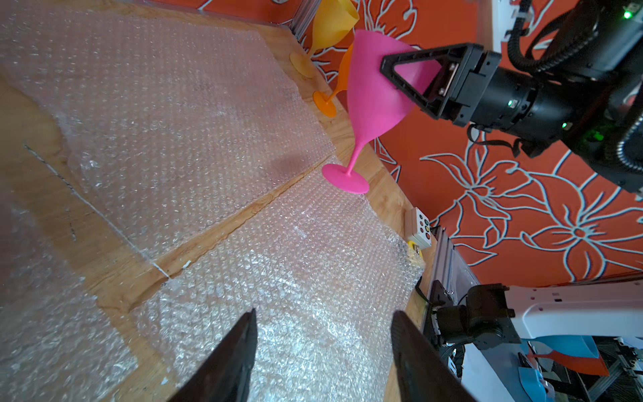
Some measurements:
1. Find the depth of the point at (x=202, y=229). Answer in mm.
266
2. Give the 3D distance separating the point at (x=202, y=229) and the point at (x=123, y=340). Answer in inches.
4.4
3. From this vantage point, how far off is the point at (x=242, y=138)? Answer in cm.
36.1
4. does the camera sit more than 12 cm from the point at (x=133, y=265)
Yes.
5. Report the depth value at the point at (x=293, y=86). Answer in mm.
515
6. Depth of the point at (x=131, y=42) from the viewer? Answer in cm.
30.9
